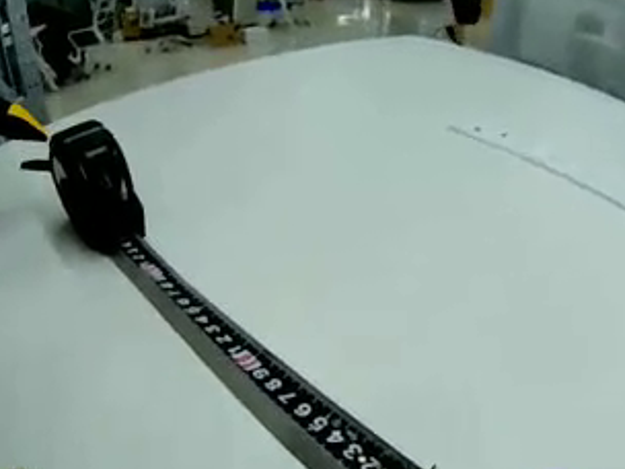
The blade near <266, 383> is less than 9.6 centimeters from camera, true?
no

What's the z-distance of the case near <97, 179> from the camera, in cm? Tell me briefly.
It's about 27.5 centimeters away.

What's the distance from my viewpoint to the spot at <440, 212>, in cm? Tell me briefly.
The spot at <440, 212> sits about 32.2 centimeters away.

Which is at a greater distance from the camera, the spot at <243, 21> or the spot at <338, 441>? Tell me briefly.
The farther one is the spot at <243, 21>.

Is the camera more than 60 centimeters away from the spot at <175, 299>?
no

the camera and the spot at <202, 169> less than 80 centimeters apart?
yes

